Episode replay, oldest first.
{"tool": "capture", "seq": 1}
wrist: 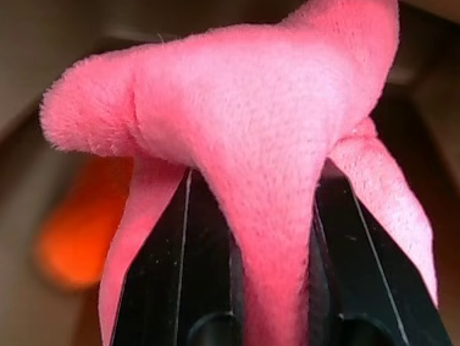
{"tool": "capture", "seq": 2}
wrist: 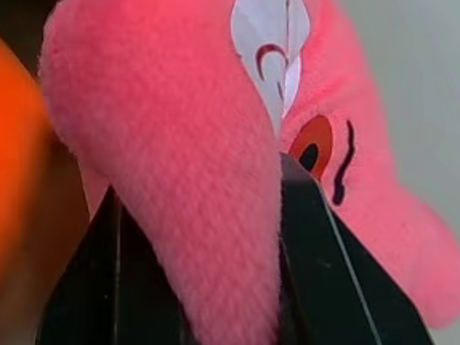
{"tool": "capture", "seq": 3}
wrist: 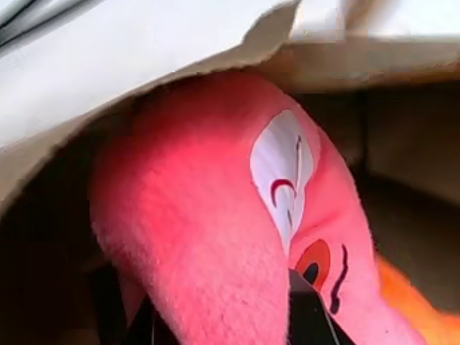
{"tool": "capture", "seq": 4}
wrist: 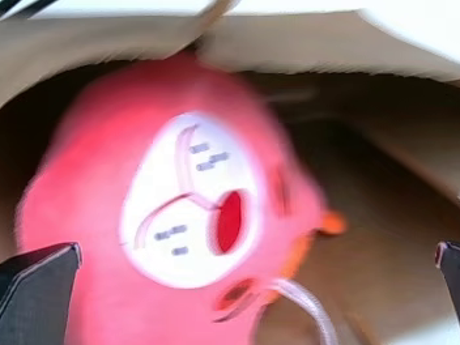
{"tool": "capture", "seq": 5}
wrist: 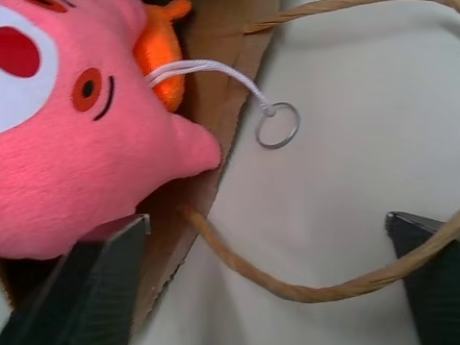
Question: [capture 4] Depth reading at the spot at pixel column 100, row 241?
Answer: Roughly 11.7 centimetres.

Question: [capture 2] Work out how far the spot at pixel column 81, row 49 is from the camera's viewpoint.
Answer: Depth: 6.6 centimetres.

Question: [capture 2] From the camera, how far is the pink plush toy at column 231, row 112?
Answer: 6.5 centimetres or so.

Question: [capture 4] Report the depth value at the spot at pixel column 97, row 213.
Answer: It's about 11.8 centimetres away.

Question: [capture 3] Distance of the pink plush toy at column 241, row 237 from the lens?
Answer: 6.8 centimetres or so.

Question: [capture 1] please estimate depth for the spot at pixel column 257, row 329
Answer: About 6.7 centimetres.

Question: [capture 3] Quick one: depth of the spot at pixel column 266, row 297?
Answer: Its depth is about 6.6 centimetres.

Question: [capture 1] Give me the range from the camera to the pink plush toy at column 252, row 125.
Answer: About 6.8 centimetres from the camera.

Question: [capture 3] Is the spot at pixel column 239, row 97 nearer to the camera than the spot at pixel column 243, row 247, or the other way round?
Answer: The spot at pixel column 243, row 247 is nearer.

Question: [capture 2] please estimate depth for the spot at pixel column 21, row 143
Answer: 14.9 centimetres or so.

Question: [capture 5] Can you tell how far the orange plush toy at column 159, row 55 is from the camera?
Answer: About 14.9 centimetres.

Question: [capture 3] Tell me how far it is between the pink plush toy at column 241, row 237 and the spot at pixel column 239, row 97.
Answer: About 3.2 centimetres apart.

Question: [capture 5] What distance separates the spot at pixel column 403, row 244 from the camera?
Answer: I'd estimate 9.0 centimetres.

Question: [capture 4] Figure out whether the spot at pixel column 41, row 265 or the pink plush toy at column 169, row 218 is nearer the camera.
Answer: the spot at pixel column 41, row 265

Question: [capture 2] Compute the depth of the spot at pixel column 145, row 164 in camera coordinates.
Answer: Looks like 6.3 centimetres.

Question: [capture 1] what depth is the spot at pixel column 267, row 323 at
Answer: I'd estimate 6.7 centimetres.

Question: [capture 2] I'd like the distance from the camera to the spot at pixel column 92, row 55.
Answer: Roughly 6.5 centimetres.

